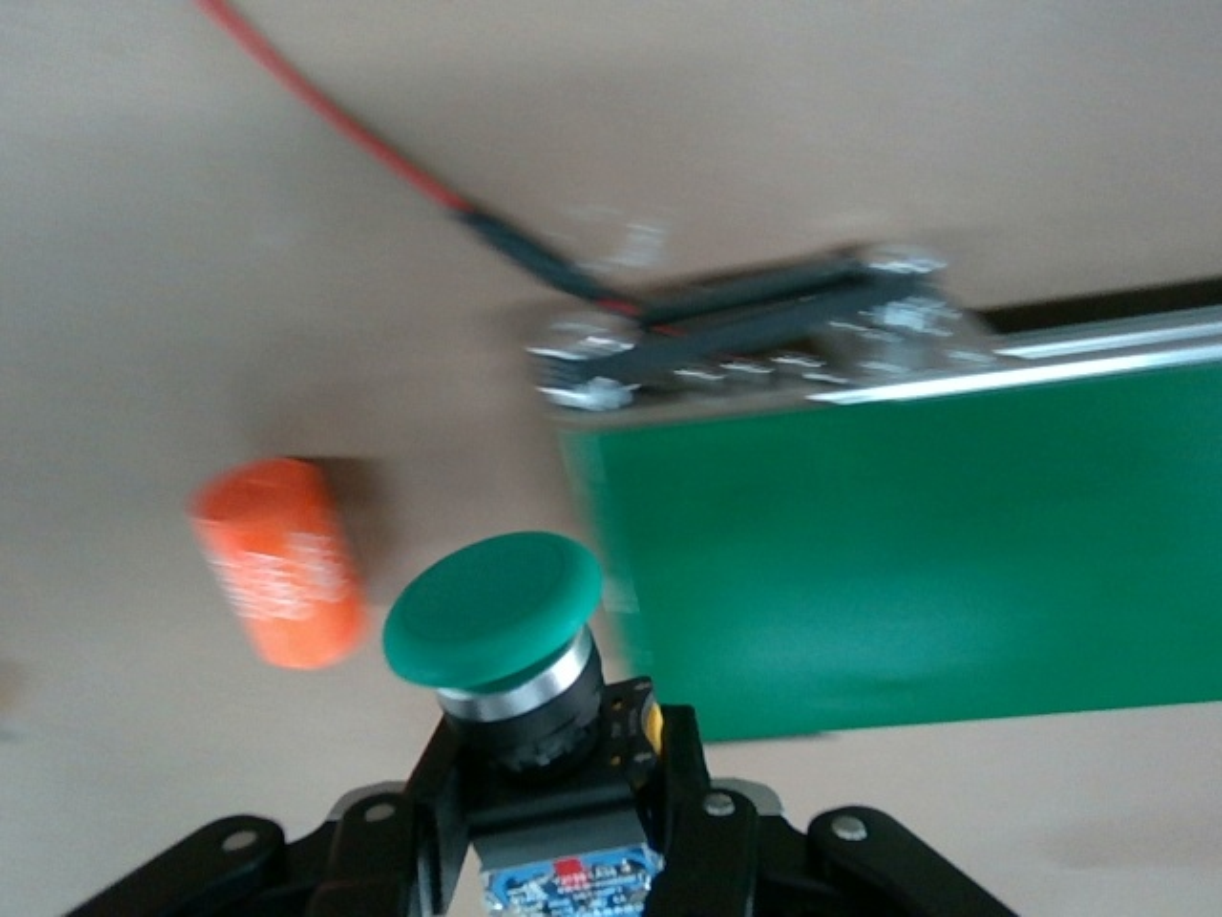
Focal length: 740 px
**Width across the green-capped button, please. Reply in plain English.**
I'd say 3.9 centimeters.

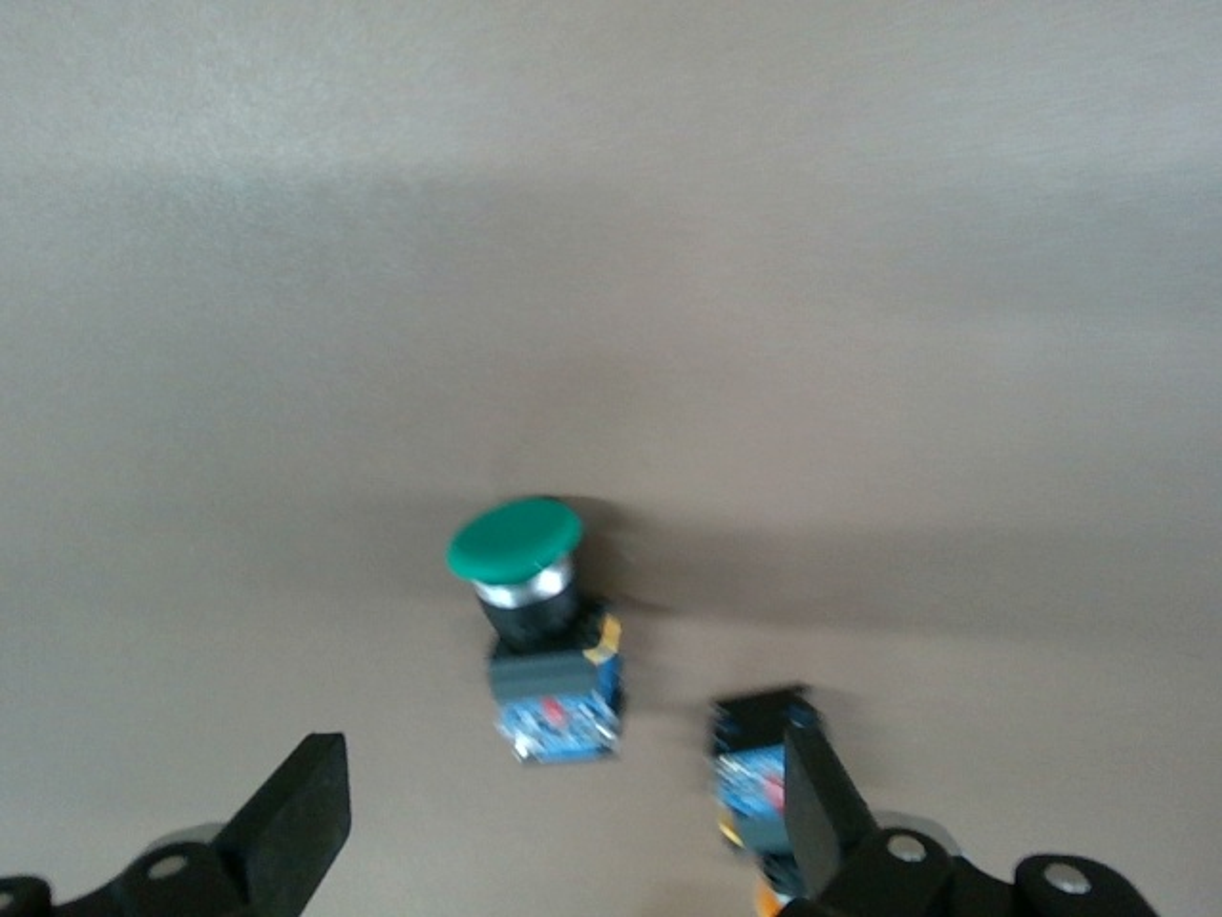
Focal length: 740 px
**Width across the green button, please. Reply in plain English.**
I'd say 3.8 centimeters.

